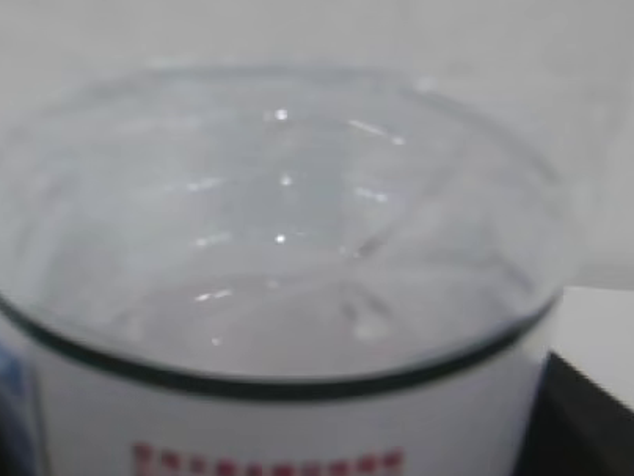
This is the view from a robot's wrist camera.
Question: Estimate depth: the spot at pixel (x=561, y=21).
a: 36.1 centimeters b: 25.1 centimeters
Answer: b

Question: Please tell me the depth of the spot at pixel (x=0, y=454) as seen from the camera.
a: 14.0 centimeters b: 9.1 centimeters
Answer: b

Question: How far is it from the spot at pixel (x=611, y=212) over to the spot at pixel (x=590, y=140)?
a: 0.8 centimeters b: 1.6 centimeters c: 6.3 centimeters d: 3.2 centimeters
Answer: d

